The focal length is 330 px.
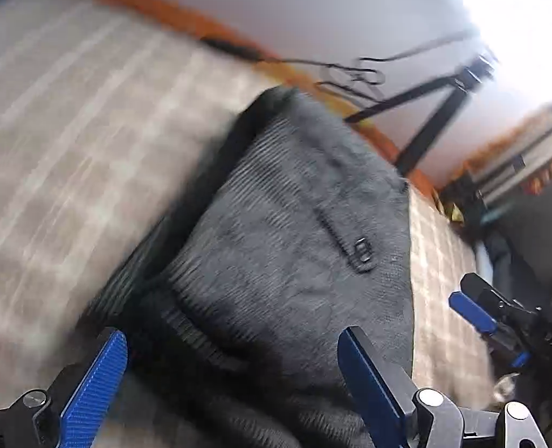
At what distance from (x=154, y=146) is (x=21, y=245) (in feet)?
0.379

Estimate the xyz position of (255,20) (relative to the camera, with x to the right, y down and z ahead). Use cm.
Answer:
(-1.8, -26.1, 36.4)

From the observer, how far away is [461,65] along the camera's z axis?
335mm

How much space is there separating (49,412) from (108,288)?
0.101 metres

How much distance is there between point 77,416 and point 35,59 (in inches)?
10.41

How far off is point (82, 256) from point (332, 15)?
14.89 inches

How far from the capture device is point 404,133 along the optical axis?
48.8 cm

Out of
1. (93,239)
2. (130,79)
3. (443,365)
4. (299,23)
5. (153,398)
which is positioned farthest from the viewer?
(299,23)

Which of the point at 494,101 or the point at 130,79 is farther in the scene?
the point at 494,101

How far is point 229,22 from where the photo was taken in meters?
0.371

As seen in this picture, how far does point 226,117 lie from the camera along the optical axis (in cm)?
27.8

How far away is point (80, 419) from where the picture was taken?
6.2cm

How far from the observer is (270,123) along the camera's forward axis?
0.226 meters

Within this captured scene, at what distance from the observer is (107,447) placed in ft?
0.373

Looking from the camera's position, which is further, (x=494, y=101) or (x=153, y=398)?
(x=494, y=101)

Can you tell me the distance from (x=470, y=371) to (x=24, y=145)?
1.748 ft

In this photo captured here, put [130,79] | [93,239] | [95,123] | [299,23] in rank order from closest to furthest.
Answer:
[93,239] → [95,123] → [130,79] → [299,23]

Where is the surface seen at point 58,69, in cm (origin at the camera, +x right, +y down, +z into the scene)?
(-16.5, -12.7, 19.7)

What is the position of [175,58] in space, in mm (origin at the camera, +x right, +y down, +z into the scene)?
(-93, -164, 283)

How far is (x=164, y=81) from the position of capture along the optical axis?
25.7 cm

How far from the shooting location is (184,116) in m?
0.248

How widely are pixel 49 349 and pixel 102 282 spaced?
0.046m

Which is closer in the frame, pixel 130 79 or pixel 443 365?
pixel 130 79
